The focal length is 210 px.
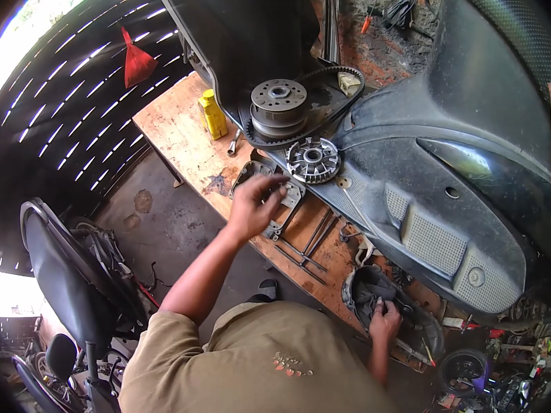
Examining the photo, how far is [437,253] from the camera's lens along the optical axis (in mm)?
224

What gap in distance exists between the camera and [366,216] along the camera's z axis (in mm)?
319

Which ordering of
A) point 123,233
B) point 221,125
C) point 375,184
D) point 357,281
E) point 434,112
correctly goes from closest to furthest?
point 434,112 < point 375,184 < point 357,281 < point 221,125 < point 123,233

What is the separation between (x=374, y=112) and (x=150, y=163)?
1.608 m

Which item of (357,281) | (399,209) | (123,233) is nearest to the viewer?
(399,209)

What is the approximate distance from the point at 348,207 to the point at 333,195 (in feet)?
0.123

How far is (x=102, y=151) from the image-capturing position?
112.0cm

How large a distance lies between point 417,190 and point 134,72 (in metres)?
1.337

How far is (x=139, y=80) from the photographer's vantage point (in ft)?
2.987

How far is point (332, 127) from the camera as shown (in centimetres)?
44.4

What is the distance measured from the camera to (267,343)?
9.90 inches

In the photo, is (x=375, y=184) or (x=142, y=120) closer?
(x=375, y=184)

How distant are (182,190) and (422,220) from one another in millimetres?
1439

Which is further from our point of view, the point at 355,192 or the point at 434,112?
the point at 355,192

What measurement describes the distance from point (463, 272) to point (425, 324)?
1.667 ft

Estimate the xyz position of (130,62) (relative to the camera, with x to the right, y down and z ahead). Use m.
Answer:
(-0.795, -0.782, 0.748)

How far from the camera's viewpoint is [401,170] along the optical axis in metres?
0.267

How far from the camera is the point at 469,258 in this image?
0.199 m

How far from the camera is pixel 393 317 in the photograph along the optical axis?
1.322 ft

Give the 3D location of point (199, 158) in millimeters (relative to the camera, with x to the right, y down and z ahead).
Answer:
(-259, -164, 685)

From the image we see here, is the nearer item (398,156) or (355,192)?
(398,156)

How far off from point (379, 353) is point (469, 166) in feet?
1.451

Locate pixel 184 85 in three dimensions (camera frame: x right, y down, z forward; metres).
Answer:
(-0.419, -0.553, 0.794)
